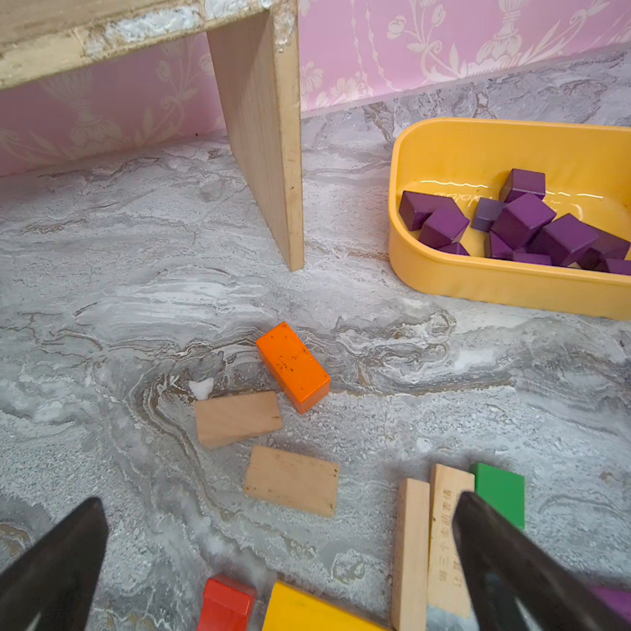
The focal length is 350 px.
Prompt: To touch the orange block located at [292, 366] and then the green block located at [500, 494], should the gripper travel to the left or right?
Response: Right.

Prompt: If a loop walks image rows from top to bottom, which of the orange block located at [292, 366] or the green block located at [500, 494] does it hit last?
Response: The green block.

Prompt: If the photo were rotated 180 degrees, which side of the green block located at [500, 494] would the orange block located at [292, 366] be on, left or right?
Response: Right.

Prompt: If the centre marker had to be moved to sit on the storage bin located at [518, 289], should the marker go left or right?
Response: Right.

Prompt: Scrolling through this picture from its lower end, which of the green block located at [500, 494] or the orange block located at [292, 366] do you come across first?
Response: The green block.

